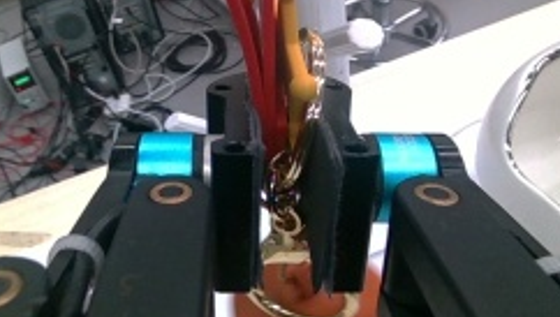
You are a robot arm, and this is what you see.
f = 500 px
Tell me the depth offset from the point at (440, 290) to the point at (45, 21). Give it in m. Measured from the camera, the point at (45, 21) sits behind the point at (440, 290) by 1.19 m.
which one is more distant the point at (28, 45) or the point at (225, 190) Comparing how far the point at (28, 45) and the point at (225, 190) are from the camera, the farther is the point at (28, 45).
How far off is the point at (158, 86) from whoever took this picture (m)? From the lens, the point at (158, 86) is about 1.46 m away.
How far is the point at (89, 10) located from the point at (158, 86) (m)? The point at (89, 10) and the point at (158, 86) sit about 0.30 m from each other.
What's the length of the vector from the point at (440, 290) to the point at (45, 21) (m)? distance from the point at (440, 290) to the point at (45, 21) is roughly 1.40 m
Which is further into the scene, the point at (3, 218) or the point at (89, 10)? In terms of distance to the camera, between the point at (3, 218) and the point at (89, 10) the larger belongs to the point at (89, 10).
